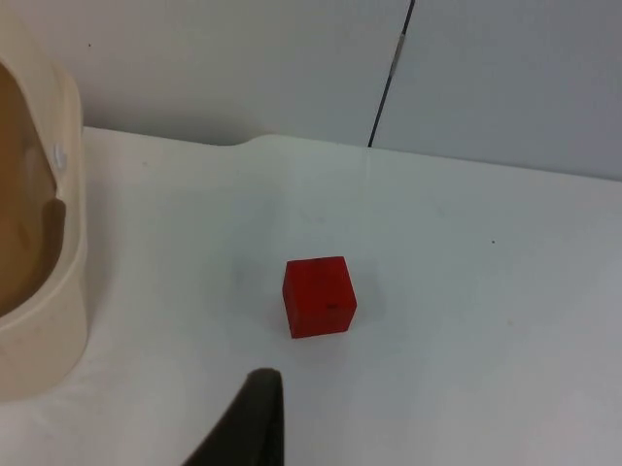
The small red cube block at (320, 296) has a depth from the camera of forty-eight centimetres.
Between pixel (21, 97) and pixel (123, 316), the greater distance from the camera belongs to pixel (123, 316).
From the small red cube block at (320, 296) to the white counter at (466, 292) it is sixteen centimetres.
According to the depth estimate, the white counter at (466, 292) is fifty-six centimetres from the camera.
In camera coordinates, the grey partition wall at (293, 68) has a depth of fifty-seven centimetres.
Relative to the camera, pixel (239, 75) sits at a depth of fifty-eight centimetres.
